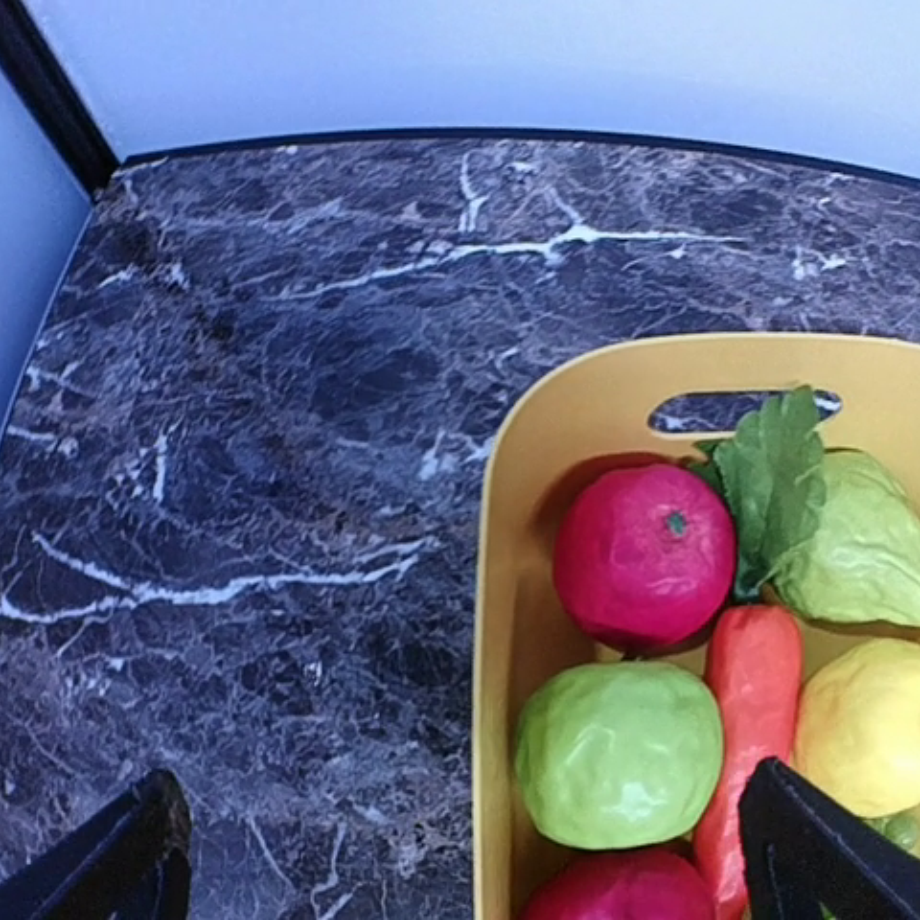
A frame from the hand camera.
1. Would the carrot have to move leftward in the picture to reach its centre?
yes
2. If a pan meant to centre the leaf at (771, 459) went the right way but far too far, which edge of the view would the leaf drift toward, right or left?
left
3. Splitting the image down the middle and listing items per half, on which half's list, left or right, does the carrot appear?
right
